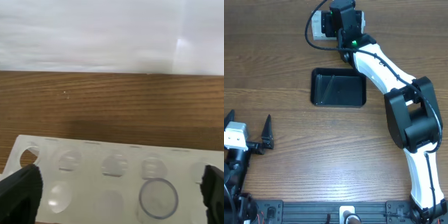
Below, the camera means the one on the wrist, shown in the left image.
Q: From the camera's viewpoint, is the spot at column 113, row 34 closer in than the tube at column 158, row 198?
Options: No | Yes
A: No
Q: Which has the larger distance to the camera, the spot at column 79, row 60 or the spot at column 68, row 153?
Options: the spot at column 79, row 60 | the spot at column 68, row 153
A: the spot at column 79, row 60
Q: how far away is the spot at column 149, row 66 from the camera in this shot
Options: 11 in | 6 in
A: 11 in
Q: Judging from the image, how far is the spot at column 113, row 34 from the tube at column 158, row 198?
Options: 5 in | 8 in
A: 8 in
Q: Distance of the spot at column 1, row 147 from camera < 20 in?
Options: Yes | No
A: Yes
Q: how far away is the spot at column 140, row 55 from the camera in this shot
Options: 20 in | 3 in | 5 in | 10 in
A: 10 in
